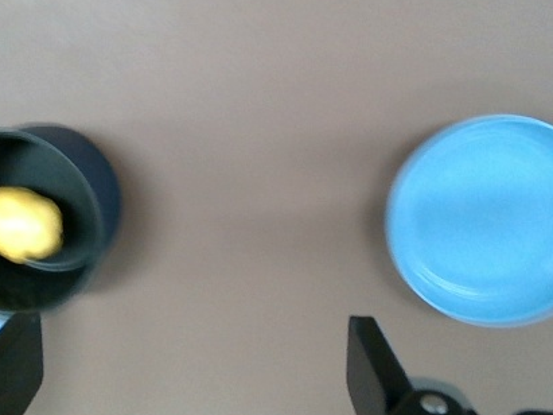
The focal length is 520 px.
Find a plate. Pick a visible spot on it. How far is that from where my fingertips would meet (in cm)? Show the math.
Where the fingertips would meet: pixel (199, 325), depth ≈ 16.4 cm
Plate: pixel (501, 210), depth ≈ 49.2 cm
Ahead = object depth − fingertip depth = 49.2 − 16.4 = 32.8 cm
Right of the fingertips ≈ 26.5 cm
Down from the fingertips ≈ 1.2 cm
Total distance = √(ahead² + right² + down²) = √(32.8² + 26.5² + 1.2²) = 42.2 cm
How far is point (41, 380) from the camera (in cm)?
15.0
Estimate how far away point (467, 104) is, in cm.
48.6
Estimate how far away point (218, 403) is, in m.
0.56
